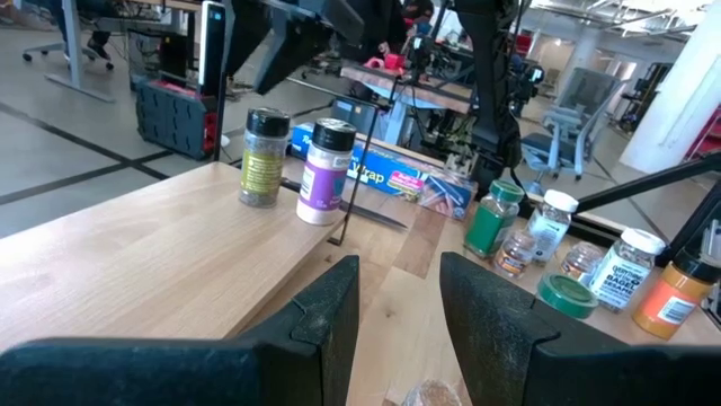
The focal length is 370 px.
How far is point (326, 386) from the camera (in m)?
0.060
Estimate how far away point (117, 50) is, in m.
3.541
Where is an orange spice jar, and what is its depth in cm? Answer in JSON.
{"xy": [692, 272], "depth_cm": 42.4}
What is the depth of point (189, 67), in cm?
318.7
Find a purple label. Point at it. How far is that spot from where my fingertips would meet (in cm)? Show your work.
Where the fingertips would meet: pixel (396, 270), depth ≈ 11.0 cm
Purple label: pixel (323, 181), depth ≈ 38.3 cm
Ahead = object depth − fingertip depth = 38.3 − 11.0 = 27.3 cm
Right of the fingertips ≈ -5.1 cm
Down from the fingertips ≈ -4.6 cm
Total distance = √(ahead² + right² + down²) = √(27.3² + (-5.1)² + (-4.6)²) = 28.2 cm
